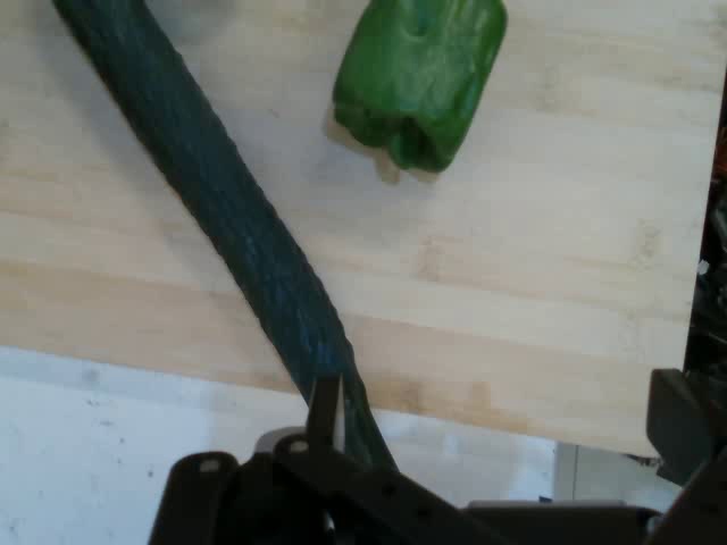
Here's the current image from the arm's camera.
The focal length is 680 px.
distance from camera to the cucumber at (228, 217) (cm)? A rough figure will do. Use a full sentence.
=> Looking through the camera, the cucumber at (228, 217) is about 34cm away.
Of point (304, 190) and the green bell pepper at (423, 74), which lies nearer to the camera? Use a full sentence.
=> Of point (304, 190) and the green bell pepper at (423, 74), the lower depth value goes to the green bell pepper at (423, 74).
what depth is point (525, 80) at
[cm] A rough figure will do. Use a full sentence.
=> The picture puts point (525, 80) at a depth of 37cm.
